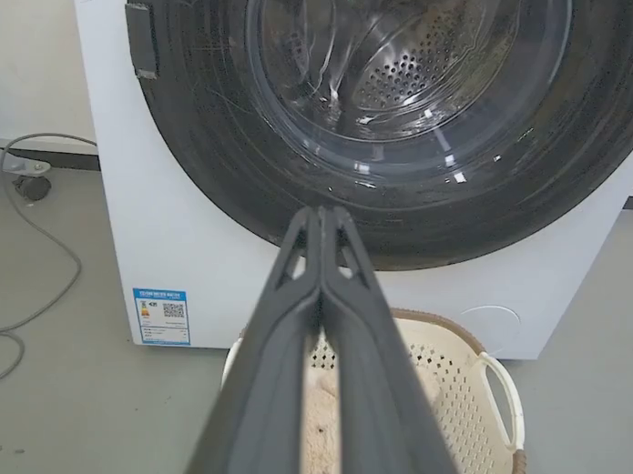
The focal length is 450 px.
Camera-to-spot at (67,124) range (centimetres)? Leave out the unit.

102.1

Please estimate how far the spot at (125,37) lies from the spot at (315,195). Report lengths in centimetres. Leave out the unit.

23.6

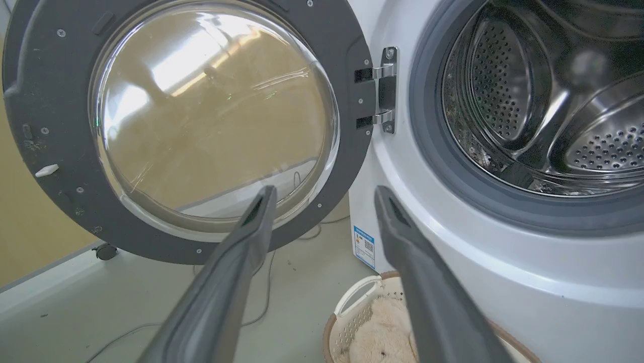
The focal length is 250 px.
Camera-to-spot at (163,141) range (centimetres)? Leave out the unit.

29.8

Please estimate how far the spot at (586,298) lies from the spot at (208,122). Report lengths in centimetres. Leave out the unit.

51.6

